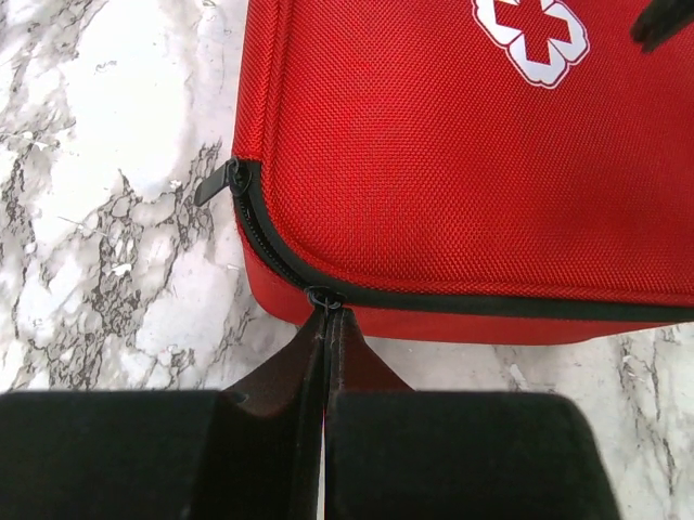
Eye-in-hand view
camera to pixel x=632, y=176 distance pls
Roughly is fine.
~17 centimeters
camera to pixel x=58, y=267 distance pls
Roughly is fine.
~22 centimeters
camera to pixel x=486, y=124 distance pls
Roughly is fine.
~16 centimeters
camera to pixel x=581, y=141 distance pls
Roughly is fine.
~17 centimeters
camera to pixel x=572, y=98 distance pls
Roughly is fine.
~17 centimeters
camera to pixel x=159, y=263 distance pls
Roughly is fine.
~23 centimeters
